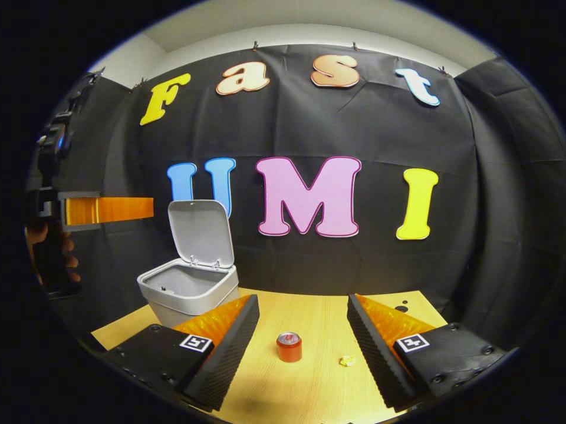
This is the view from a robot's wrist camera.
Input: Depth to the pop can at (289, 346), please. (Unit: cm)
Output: Estimated at 30.6 cm.
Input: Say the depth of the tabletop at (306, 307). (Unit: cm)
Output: Its depth is about 62.1 cm.
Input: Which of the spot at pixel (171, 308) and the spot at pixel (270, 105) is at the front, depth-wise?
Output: The spot at pixel (171, 308).
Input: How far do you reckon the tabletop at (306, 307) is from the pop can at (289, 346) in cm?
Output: Straight line: 33.3 cm.
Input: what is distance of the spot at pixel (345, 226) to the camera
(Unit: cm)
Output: Around 60.8 cm.
